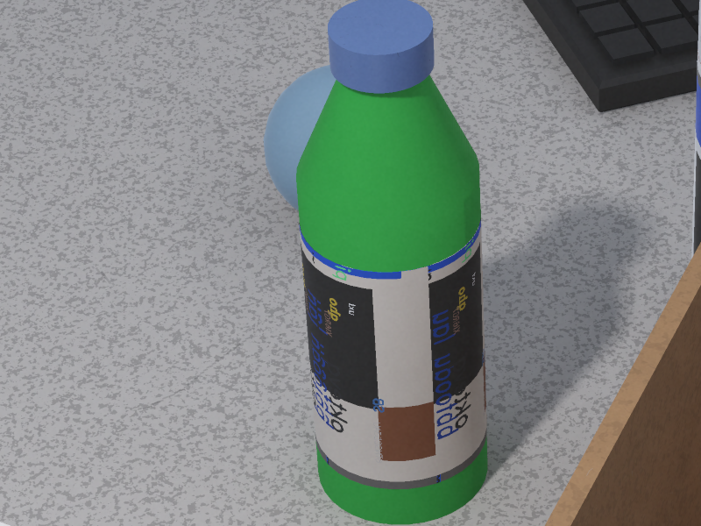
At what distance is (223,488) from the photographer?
93.1cm

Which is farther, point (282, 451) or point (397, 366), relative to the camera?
point (282, 451)

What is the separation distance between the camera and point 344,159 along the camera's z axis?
840 mm

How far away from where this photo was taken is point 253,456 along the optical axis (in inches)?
37.09

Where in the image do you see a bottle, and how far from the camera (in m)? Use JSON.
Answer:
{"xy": [392, 276], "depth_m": 0.853}

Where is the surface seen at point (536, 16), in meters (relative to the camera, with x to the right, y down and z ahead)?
(0.072, -0.095, 1.128)

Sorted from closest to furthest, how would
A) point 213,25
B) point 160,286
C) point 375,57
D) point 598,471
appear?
1. point 598,471
2. point 375,57
3. point 160,286
4. point 213,25

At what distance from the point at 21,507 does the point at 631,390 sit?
24.0 cm

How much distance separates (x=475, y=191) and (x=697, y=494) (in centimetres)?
11.1

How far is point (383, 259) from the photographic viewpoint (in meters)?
0.85

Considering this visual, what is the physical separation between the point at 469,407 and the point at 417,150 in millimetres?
99

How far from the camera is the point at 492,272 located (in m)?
1.01

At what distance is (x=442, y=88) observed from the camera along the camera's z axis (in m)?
1.10

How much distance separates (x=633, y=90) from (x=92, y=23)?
8.62 inches

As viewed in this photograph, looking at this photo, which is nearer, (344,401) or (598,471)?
(598,471)

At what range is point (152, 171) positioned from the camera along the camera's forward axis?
1.07 metres

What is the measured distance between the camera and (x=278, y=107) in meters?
1.02

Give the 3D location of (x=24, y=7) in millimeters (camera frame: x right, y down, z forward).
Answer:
(-129, -101, 1159)
